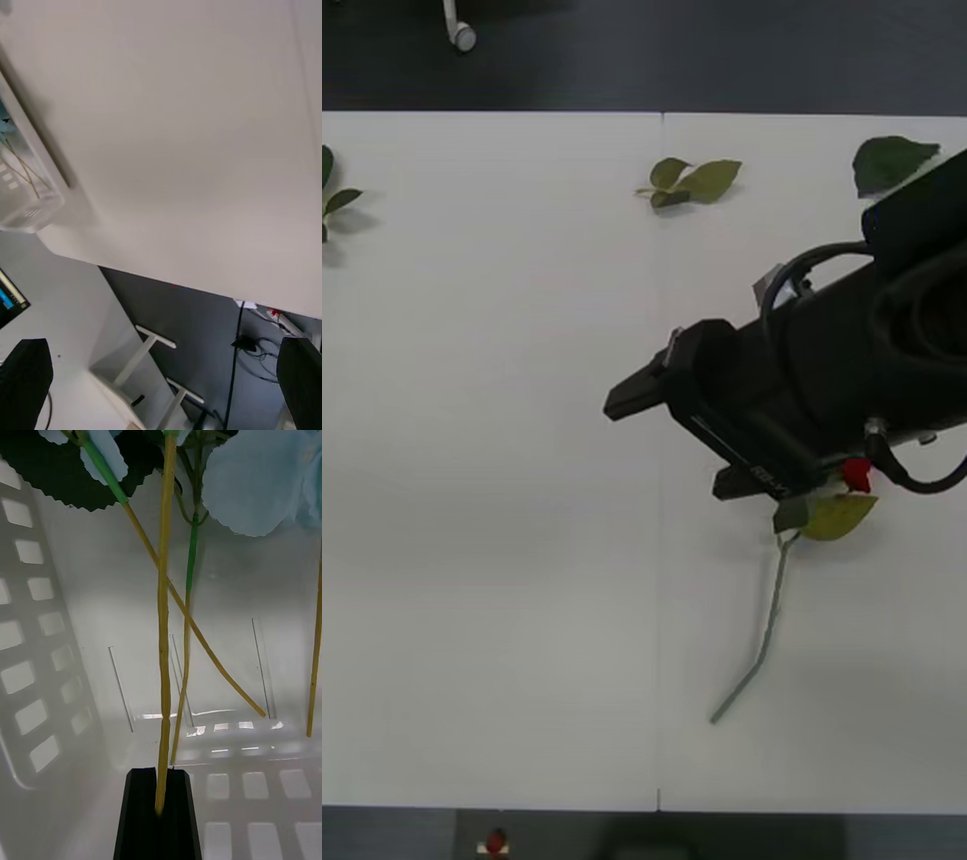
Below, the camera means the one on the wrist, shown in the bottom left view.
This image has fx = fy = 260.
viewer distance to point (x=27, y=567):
6.8 in
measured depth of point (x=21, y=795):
5.6 in
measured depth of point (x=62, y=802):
6.6 in
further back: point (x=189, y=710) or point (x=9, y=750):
point (x=189, y=710)
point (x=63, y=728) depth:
7.1 in
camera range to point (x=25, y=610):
6.6 in
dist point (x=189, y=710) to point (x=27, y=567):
6.0 in
